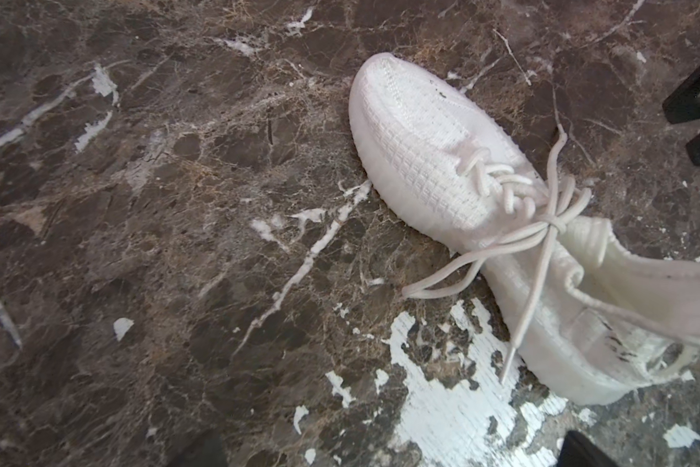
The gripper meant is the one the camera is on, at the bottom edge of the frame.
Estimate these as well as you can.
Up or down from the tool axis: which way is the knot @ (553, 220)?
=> Up
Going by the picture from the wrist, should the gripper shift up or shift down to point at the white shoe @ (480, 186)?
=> Up
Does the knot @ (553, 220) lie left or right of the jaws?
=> Right
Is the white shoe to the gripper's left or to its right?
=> Right
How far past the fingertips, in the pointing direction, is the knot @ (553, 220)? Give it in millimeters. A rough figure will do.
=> Roughly 100 mm
